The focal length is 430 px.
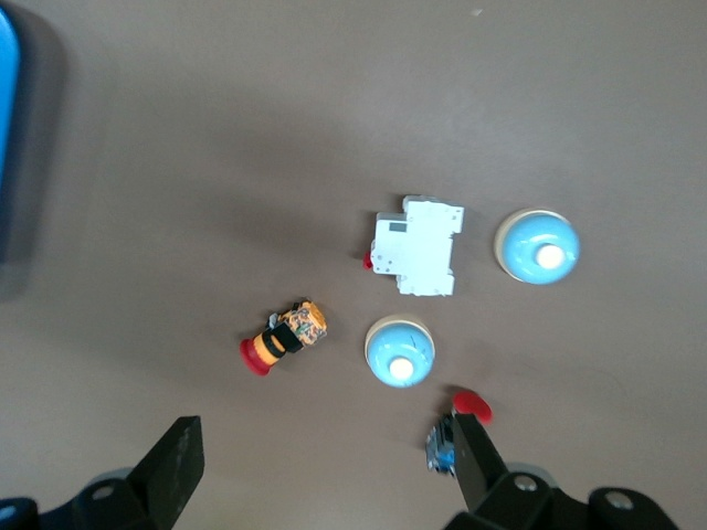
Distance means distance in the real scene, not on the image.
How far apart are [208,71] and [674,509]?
61.8 cm

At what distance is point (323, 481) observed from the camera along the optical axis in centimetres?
45.6

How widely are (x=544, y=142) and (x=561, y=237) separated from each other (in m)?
0.079

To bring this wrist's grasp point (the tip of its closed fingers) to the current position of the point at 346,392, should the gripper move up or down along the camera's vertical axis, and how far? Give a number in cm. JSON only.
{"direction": "down", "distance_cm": 6.5}

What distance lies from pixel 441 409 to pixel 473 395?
37mm

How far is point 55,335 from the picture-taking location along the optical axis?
16.48 inches

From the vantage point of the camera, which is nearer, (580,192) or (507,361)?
(580,192)

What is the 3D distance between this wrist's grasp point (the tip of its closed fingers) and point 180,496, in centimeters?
5.6

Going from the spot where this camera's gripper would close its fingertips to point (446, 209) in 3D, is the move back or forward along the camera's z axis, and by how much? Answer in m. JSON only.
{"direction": "forward", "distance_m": 0.166}

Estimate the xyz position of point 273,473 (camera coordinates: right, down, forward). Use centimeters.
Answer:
(-8.9, 22.1, 45.5)

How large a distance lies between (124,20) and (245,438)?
1.297ft

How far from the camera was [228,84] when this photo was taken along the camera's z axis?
1.124 feet

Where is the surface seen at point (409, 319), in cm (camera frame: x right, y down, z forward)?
(4.9, 4.9, 39.3)

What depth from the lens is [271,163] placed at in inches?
14.17

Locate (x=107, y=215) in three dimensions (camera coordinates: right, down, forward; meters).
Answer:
(-0.223, -0.046, 0.380)

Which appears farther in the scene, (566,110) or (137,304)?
(137,304)

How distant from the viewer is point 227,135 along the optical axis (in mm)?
355

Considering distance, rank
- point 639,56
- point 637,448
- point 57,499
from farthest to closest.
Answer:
1. point 57,499
2. point 637,448
3. point 639,56

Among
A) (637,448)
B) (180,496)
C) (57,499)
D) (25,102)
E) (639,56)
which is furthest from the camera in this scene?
(57,499)

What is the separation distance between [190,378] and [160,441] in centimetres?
32.2

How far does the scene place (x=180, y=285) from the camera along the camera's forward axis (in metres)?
0.397

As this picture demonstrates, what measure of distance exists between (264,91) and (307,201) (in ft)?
0.311

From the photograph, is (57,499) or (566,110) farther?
(57,499)

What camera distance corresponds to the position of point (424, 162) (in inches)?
13.94

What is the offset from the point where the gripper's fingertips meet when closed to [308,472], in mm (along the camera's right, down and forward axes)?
(-40, 159, 289)

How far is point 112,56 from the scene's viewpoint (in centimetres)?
34.0

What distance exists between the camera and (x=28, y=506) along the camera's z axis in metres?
0.098
